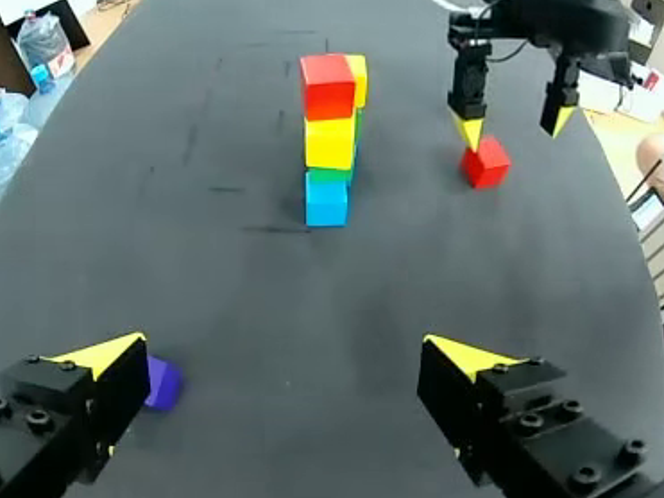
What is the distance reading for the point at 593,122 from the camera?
57.84 inches

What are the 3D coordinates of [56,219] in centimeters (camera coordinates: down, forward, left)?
(-2.1, 28.1, 25.4)

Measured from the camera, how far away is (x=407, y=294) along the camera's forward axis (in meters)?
0.270

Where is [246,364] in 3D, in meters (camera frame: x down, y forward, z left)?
(0.078, 0.240, 0.055)

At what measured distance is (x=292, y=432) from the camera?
0.220 metres

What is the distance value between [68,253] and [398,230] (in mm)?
278

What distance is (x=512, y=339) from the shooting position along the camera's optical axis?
0.255 metres

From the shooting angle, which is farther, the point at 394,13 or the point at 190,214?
the point at 394,13

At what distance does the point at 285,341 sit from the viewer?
24.9cm

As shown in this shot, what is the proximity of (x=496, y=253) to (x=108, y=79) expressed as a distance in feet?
1.580

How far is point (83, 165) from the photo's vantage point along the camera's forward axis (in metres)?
0.314

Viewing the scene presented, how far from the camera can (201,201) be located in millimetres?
300

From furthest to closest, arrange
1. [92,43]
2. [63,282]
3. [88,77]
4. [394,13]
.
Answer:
1. [92,43]
2. [394,13]
3. [88,77]
4. [63,282]

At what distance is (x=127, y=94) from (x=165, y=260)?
24.0 cm

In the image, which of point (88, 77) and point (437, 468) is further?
point (88, 77)

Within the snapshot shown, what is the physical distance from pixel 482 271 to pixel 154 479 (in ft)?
0.914

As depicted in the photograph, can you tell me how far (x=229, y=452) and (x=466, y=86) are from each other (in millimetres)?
294

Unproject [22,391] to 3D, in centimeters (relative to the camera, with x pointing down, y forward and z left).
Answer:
(3.4, 5.7, 6.5)

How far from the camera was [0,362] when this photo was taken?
211 mm

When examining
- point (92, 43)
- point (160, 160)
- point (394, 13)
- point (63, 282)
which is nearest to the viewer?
point (63, 282)

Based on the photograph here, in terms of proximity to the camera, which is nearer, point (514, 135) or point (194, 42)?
point (514, 135)

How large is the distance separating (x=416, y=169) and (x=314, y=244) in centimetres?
11.9

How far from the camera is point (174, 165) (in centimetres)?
31.7
